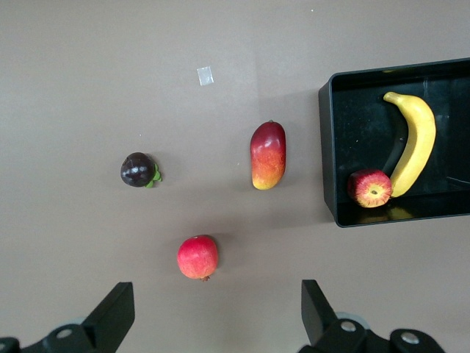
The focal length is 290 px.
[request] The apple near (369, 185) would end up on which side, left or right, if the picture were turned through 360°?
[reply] Right.
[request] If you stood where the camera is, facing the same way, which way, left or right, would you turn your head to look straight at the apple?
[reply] Right.
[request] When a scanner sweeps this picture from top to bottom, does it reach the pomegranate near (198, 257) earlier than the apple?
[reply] No.
